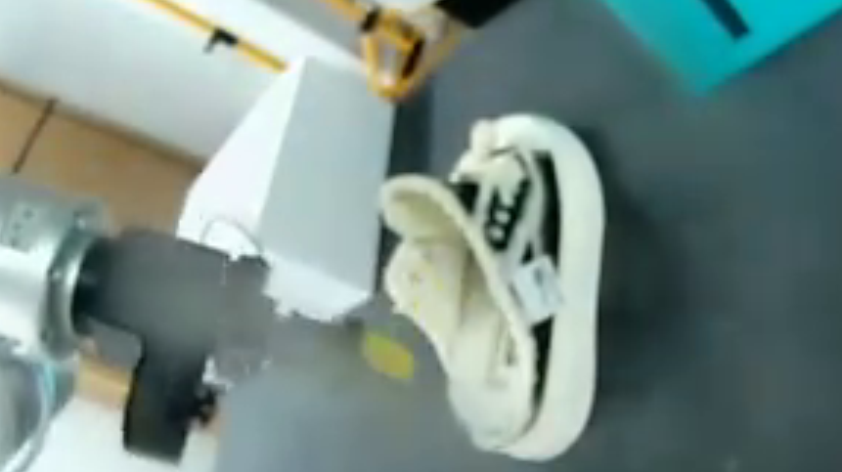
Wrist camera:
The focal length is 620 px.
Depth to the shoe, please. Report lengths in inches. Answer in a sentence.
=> It's roughly 14.4 inches from the lens.
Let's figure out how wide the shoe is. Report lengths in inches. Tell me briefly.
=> About 5.7 inches, judging by the image.
